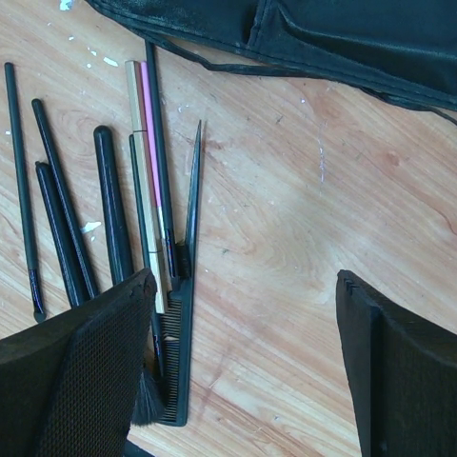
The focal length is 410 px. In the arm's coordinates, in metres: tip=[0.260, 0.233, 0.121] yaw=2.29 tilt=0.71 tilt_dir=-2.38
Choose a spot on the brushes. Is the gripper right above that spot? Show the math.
Brushes: pixel (116, 210)
Going straight down, the gripper lands at: (259, 230)
Gap right in the image ~ -0.087 m
Gap up in the image ~ 0.012 m
Image right, in the arm's axes = (cos(yaw), sin(yaw)) = (cos(2.29), sin(2.29)) = (-0.659, 0.752)
Image up, in the arm's axes = (-sin(yaw), cos(yaw)) = (-0.752, -0.659)
Move = gap right * image right + gap up * image up = -0.087 * (-0.659, 0.752) + 0.012 * (-0.752, -0.659) = (0.048, -0.073) m
Target = tip + move = (0.260, 0.233) + (0.048, -0.073) = (0.308, 0.160) m
Distance to move = sqrt(0.048**2 + (-0.073)**2) = 0.087 m
Lined up (within 0.02 m)? 0.087 >= 0.02, so no
